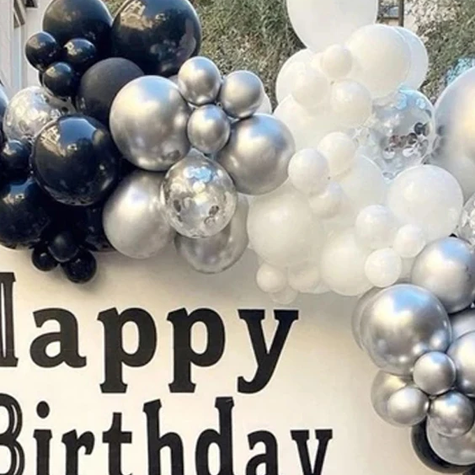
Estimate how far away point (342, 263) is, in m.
2.27
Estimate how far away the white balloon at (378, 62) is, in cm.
220.5
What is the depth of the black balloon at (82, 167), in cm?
224.0
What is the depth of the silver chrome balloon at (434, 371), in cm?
209.0
